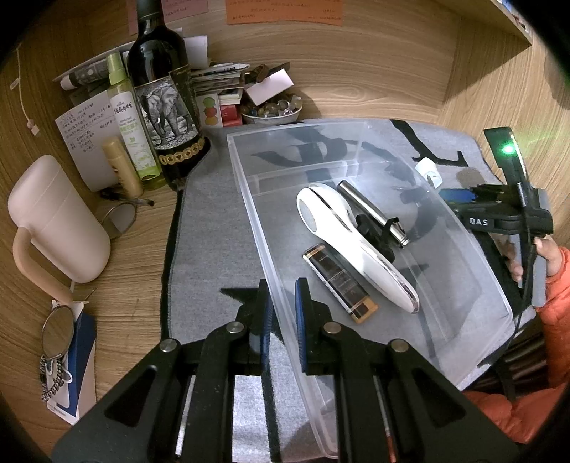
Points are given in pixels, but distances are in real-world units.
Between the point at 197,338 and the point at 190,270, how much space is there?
0.07 m

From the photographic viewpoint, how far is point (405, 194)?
19.9 centimetres

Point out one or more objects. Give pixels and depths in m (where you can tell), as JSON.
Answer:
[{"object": "clear rectangular plastic bin", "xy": [360, 125]}, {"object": "wooden bench", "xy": [124, 285], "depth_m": 0.191}, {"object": "flat black-and-gold rectangular case", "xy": [340, 283], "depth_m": 0.174}, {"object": "slim silver metal cylinder", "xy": [371, 212], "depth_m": 0.219}]

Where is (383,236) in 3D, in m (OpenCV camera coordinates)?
(0.098, 0.006, 0.205)

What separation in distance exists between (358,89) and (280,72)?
198 mm

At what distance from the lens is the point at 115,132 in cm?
20.6

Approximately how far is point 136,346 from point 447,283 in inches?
12.13

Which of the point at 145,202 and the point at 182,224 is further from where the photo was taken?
the point at 145,202

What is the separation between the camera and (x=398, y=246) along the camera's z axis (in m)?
0.20

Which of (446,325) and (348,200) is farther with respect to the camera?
(348,200)

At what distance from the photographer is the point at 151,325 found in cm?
16.8

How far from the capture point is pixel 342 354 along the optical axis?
0.06 m

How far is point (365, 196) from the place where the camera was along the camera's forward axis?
0.25 meters

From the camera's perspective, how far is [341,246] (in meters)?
0.18

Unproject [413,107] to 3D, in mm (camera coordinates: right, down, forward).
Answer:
(320, -308, 415)

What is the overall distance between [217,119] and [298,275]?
0.822ft

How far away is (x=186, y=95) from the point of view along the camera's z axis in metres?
0.19

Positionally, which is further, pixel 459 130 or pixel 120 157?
pixel 459 130
